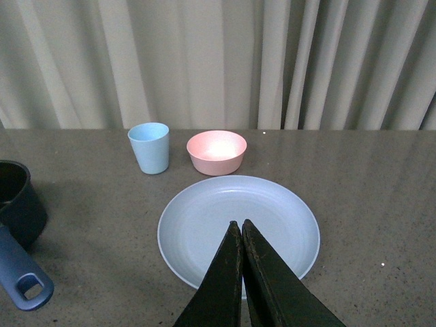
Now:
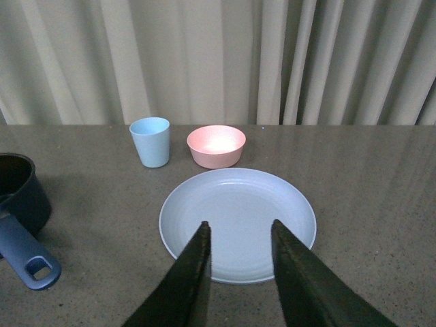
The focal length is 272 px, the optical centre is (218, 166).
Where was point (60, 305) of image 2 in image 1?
[55, 321]
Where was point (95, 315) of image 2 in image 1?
out of view
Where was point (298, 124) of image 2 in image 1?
[299, 129]
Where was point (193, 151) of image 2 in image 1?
[192, 157]
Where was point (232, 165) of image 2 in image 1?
[233, 172]
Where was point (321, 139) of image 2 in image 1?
[324, 145]
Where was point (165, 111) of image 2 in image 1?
[164, 115]
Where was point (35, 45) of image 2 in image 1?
[33, 49]
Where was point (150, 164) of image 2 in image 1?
[149, 170]
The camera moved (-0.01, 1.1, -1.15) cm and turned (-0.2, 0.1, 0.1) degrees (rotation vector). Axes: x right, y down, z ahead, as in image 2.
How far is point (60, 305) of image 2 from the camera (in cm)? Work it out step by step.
In image 1: (55, 321)
Lens distortion: small
Without the rotation = (55, 321) rotated by (0.2, -0.1, -0.1) degrees = (55, 320)
Shift in y = 320 - 305 = 15 px
Pixels from centre = 320 - 166 = 154 px
Depth = (focal length × move down - pixels from centre × move ahead) / shift = (272 × 1.1 - 154 × (-1.15)) / 15 = (299.2 - (-177.1)) / 15 = 476.3 / 15 = 31.8 cm
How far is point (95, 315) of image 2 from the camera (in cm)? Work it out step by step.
In image 1: out of view, so can't triangulate
Depth by eye ≈ 30.2 cm
